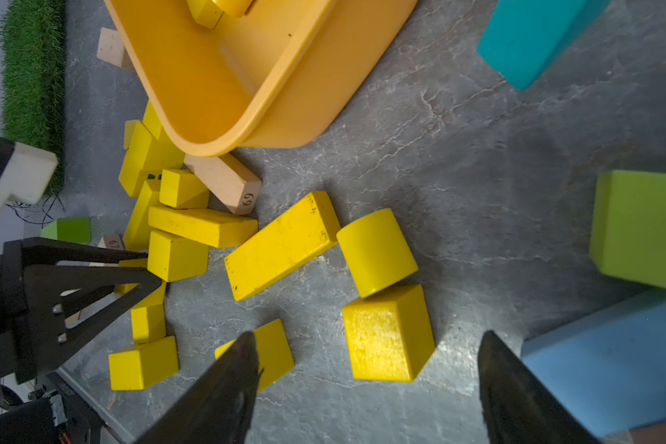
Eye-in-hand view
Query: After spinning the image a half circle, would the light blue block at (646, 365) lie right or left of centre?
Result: left
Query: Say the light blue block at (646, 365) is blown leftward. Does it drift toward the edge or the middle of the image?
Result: the middle
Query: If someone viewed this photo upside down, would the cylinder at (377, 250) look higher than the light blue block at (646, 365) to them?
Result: no
